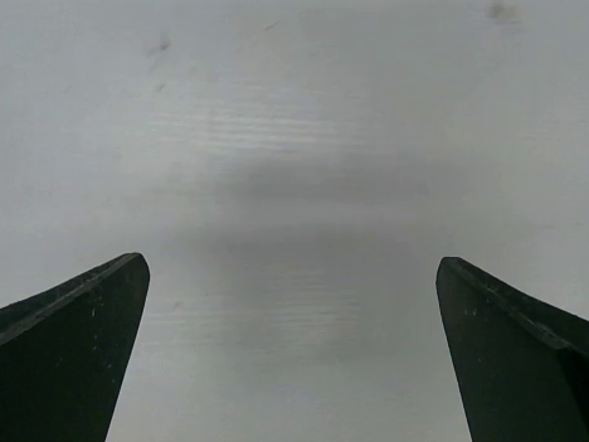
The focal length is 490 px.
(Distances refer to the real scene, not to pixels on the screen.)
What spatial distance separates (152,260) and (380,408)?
0.530 ft

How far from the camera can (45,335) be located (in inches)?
3.75

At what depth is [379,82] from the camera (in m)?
0.275

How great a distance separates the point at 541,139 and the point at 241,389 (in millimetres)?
231

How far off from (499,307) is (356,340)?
0.198m

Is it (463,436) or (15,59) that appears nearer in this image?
(15,59)

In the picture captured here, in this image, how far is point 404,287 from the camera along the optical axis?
29.0cm

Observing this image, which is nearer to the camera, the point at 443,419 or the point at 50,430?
the point at 50,430

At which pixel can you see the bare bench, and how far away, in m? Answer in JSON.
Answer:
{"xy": [316, 88], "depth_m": 0.274}

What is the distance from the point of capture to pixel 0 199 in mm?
271

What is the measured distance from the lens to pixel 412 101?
0.906 feet

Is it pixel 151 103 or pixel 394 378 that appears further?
pixel 394 378

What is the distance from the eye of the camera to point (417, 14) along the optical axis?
272 millimetres

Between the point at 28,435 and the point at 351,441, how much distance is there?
0.244 meters

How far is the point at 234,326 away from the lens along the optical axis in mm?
287

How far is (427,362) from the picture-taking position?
11.66 inches

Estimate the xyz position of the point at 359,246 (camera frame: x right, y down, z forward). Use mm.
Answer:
(38, 14, 286)

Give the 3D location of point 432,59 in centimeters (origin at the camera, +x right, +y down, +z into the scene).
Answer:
(7.8, -9.1, 27.3)
